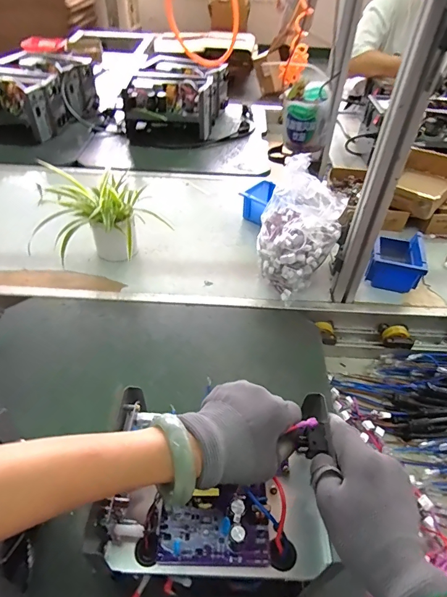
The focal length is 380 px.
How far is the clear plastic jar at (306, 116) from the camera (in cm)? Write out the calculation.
Opposite edges: (308, 82), (304, 152)
True size ≈ 9.5 cm
Size in pixels = √((308 − 304)² + (152 − 82)²) = 70 px
Distance from the camera = focal length × true size / size in pixels = 380 × 9.5 / 70 = 51.6 cm
